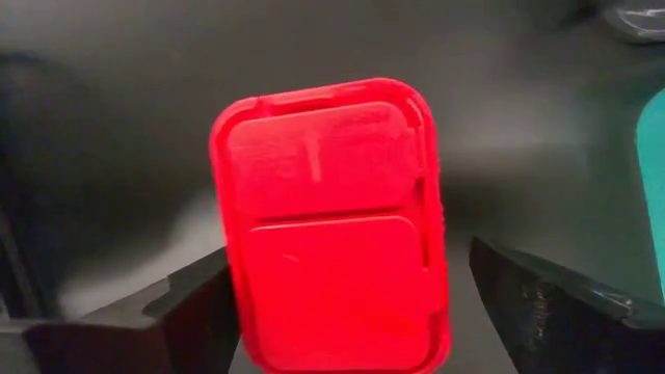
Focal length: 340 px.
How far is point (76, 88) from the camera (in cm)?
16.6
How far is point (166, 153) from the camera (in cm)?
16.3
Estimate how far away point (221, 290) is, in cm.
7.9
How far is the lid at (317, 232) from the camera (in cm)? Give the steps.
True size ≈ 4.6 cm
Opposite edges: (229, 241), (442, 221)
Size in pixels = √((442 − 229)² + (241 − 221)²) = 214 px
Distance = focal length × true size ÷ size in pixels = 340 × 4.6 ÷ 214 = 7.3 cm
